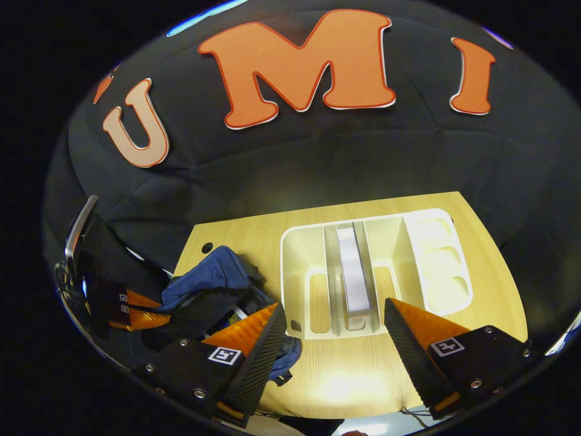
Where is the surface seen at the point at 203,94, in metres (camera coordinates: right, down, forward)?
(-0.199, -0.288, 0.298)

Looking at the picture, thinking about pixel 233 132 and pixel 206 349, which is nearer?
pixel 206 349

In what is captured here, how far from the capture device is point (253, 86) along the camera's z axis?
29.2 cm

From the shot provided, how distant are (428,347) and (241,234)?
0.649 metres

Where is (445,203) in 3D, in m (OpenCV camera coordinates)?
(0.531, -0.064, 0.516)

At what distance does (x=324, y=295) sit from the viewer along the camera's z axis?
42.8cm

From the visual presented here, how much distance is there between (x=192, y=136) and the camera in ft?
1.265

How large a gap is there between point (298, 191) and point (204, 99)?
14.88 inches

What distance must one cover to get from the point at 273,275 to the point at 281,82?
0.524 metres

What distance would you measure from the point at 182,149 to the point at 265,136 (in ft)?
0.735

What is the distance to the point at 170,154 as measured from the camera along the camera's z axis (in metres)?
0.419

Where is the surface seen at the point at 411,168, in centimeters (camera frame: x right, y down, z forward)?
(32.4, -16.1, 44.3)

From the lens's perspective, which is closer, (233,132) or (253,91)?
(253,91)

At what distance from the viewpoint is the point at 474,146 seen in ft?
1.091

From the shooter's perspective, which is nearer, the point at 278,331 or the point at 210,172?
the point at 278,331

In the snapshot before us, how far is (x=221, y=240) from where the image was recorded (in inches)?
26.26

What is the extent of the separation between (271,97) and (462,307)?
0.572 meters

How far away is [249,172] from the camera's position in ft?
1.600

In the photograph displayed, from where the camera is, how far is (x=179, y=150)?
41.5 cm

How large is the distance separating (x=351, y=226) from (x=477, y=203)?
0.689 metres

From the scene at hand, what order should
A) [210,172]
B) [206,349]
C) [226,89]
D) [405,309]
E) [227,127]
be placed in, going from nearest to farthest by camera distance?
[206,349], [405,309], [226,89], [227,127], [210,172]

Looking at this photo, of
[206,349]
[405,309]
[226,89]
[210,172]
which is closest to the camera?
[206,349]

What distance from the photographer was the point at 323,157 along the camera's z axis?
440 mm
